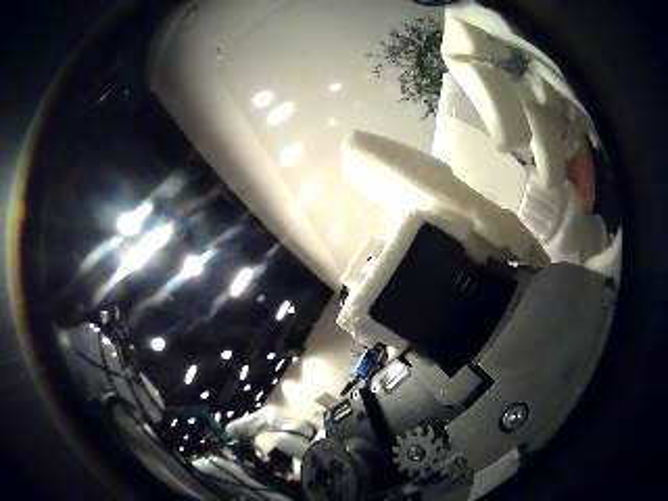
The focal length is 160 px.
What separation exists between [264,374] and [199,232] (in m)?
4.68

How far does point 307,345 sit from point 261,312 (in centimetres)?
237.9

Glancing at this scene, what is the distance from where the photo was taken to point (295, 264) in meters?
4.31

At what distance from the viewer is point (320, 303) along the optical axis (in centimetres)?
540.2

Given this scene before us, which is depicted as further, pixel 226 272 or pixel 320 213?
pixel 226 272

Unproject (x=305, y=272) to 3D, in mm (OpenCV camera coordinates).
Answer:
(-796, 748, 4640)

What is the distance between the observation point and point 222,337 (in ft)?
9.71

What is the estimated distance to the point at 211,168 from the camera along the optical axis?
2.37 meters

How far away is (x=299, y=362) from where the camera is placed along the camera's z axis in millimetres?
4767

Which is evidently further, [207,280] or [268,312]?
[268,312]

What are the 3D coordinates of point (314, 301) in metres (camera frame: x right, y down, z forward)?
(-0.618, 1.814, 5.123)

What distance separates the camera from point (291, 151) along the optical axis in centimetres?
94.2

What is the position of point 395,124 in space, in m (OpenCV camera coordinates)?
(0.264, -0.518, 0.535)

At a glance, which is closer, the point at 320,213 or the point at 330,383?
the point at 320,213

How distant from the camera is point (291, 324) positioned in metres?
4.53

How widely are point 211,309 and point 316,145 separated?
12.191 feet

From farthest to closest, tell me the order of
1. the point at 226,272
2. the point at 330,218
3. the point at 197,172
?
the point at 226,272 > the point at 197,172 > the point at 330,218

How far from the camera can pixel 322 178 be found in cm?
103.7

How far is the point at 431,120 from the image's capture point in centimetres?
43.8

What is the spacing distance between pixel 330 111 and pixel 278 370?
646.8 centimetres

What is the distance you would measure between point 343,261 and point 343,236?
24.23 inches

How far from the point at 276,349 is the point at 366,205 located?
200.48 inches

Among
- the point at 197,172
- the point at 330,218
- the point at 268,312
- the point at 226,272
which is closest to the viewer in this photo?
the point at 330,218
